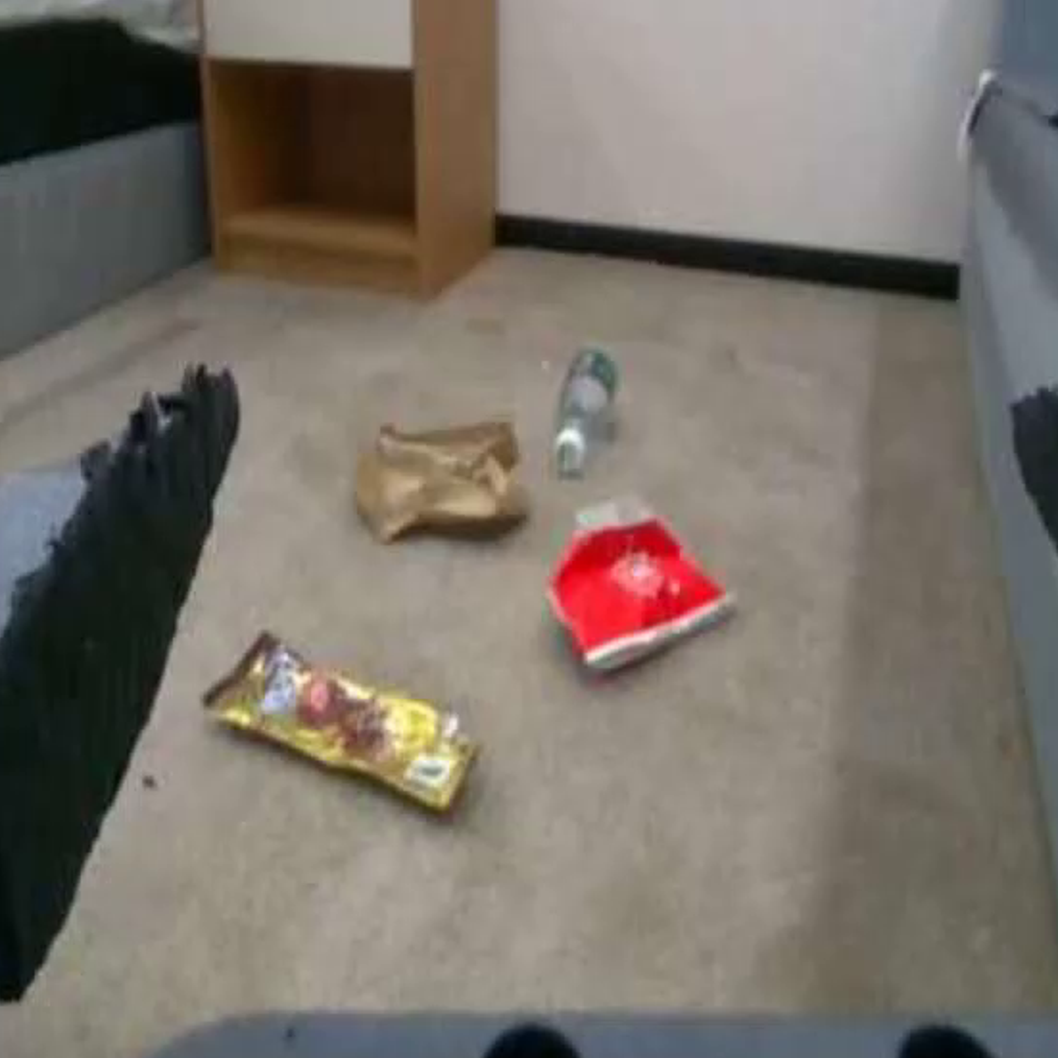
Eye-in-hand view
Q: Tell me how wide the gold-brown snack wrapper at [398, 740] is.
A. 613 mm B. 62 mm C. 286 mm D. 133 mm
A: B
